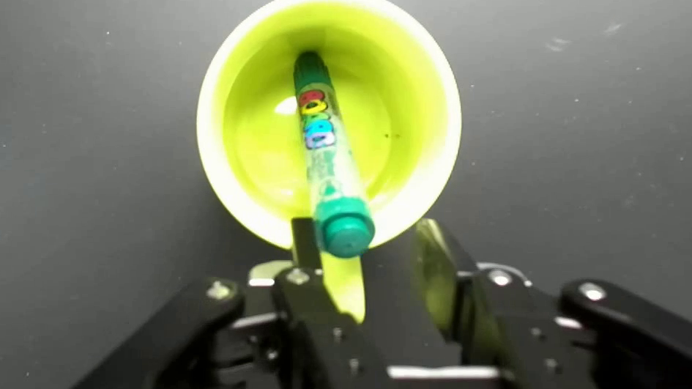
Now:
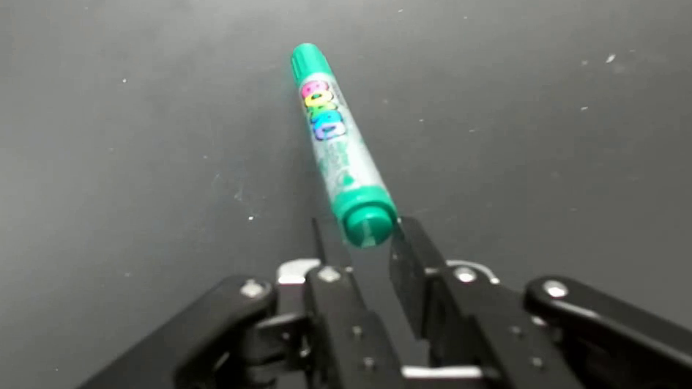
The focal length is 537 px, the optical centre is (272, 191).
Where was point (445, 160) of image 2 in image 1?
out of view
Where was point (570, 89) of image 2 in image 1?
out of view
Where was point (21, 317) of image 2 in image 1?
out of view
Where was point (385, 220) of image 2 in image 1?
moved
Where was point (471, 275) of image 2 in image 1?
on the gripper
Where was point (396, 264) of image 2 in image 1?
on the gripper
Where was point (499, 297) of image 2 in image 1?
on the gripper
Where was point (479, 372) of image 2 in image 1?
on the gripper
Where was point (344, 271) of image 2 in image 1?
on the gripper
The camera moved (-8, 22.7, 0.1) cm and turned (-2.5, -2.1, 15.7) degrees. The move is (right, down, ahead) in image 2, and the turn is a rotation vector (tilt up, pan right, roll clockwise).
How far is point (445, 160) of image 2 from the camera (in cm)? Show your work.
Match in image 1: out of view, so can't triangulate
Estimated depth ≈ 29.5 cm
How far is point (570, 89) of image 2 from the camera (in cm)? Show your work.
Match in image 1: out of view, so can't triangulate
Estimated depth ≈ 29.0 cm
